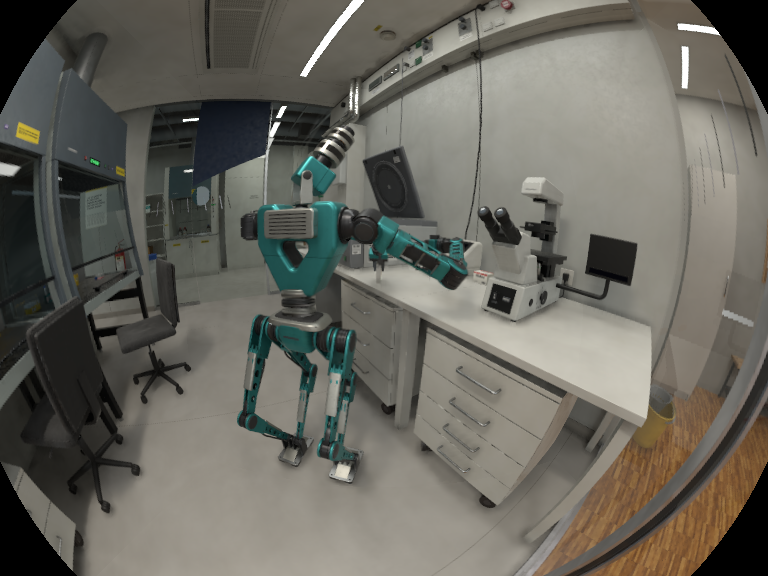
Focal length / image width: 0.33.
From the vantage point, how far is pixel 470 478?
80.0 cm

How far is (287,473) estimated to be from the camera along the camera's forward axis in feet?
3.015

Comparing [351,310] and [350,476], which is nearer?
[350,476]

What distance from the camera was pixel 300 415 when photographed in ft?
3.442

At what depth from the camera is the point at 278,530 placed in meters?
0.617

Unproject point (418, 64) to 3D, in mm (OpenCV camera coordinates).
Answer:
(297, -1927, 1577)

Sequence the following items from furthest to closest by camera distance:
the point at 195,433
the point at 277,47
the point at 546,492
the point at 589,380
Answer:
the point at 277,47 → the point at 195,433 → the point at 546,492 → the point at 589,380

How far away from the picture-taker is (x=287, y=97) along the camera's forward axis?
2.695m

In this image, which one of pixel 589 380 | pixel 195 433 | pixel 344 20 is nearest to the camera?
pixel 589 380

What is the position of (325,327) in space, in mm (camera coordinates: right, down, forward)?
(-186, 126, 787)

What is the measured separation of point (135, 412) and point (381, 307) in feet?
5.970

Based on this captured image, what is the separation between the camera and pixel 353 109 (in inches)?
97.20

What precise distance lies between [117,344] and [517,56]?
4.353 meters

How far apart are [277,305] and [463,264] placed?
112.89 inches

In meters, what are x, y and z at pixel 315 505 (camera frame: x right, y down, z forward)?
(-0.292, 0.927, 0.774)

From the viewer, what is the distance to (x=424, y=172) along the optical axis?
6.567 ft

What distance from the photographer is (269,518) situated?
66.2cm

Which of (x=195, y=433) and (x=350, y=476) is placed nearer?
(x=350, y=476)

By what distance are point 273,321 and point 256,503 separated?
0.846m

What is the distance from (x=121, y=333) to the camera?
104.8 cm

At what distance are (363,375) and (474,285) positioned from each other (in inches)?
34.09

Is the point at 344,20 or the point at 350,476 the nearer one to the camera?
the point at 350,476

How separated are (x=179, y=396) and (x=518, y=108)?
295.2 centimetres
